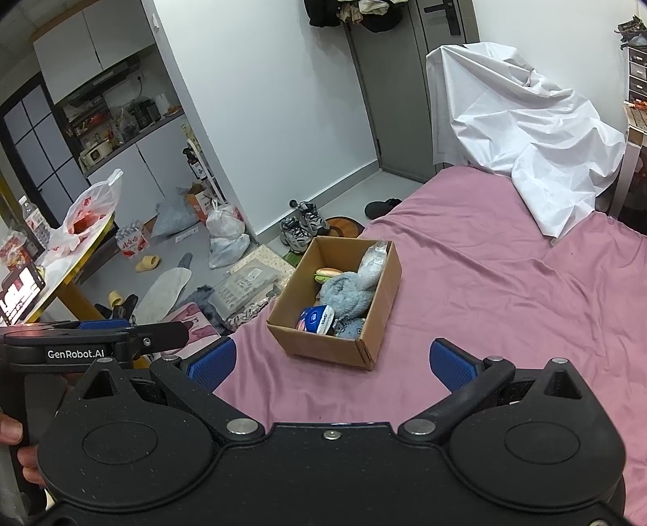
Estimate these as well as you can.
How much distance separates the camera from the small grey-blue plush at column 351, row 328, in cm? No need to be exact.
Its depth is about 45 cm.
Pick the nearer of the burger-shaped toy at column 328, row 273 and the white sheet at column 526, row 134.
The closer one is the burger-shaped toy.
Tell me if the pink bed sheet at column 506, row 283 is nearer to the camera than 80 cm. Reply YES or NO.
YES.
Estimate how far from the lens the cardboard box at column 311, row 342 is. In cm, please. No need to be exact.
It's about 40 cm away.
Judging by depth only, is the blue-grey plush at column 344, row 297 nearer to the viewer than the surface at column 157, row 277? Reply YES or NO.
YES.
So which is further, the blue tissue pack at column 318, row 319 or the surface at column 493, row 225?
The surface at column 493, row 225 is the farther one.
